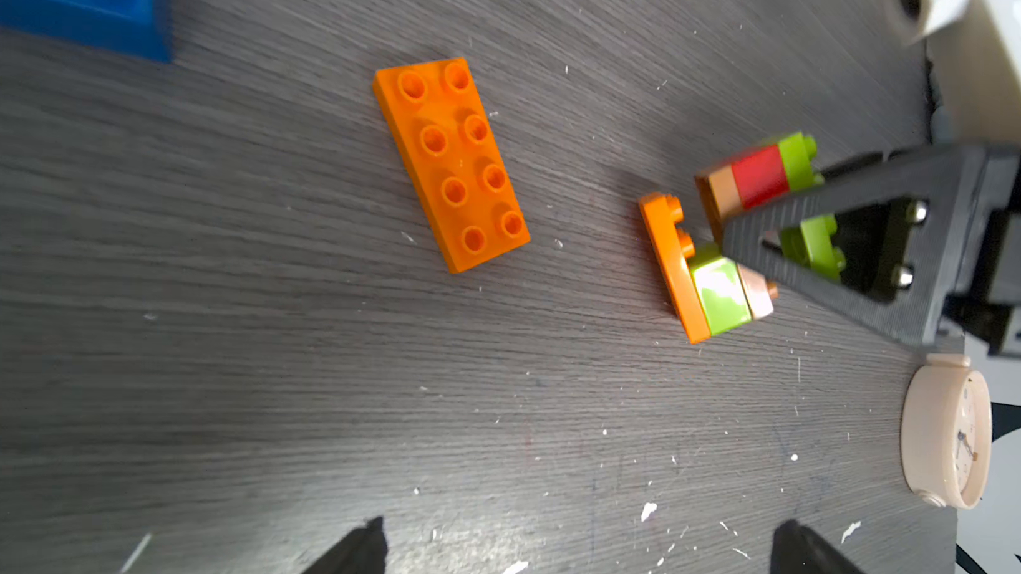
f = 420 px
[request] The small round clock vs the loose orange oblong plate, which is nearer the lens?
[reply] The loose orange oblong plate
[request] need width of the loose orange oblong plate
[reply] Approximately 1.3 inches
